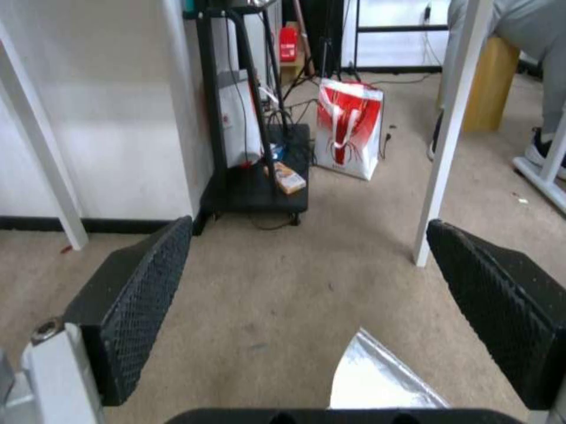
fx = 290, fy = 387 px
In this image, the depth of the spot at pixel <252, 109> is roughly 112 cm.
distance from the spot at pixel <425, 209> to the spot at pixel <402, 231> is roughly 20 cm
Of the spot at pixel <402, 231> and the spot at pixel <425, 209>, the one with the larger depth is the spot at pixel <402, 231>.
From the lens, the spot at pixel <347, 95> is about 124 cm away.
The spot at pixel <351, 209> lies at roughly 116 cm from the camera.
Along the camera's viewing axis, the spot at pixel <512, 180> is 129 cm out.
